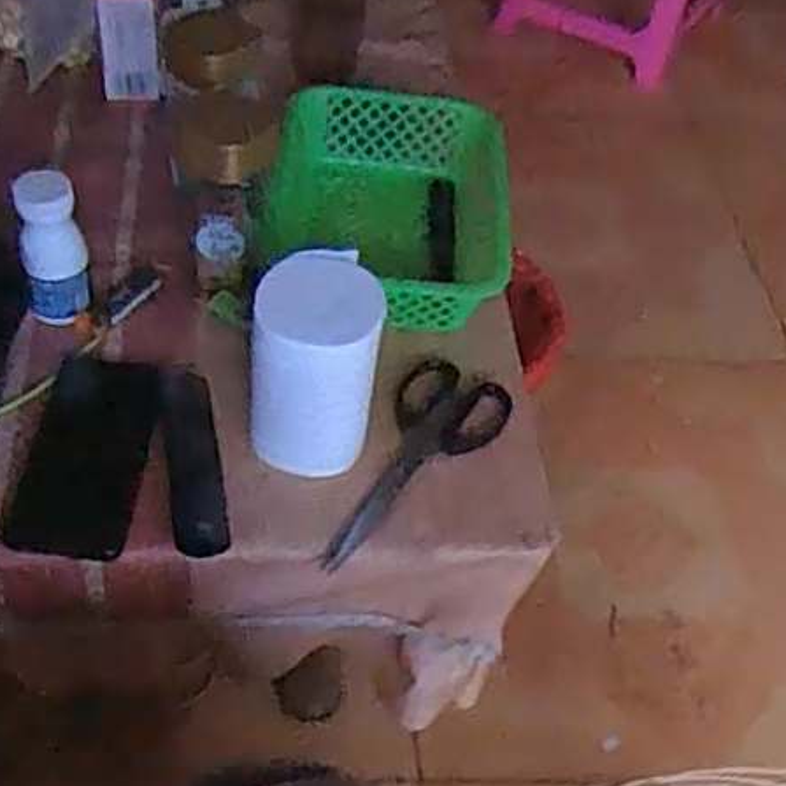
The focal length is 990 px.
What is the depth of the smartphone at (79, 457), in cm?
66.9
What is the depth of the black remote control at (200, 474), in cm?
65.9
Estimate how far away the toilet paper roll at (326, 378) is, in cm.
65.0
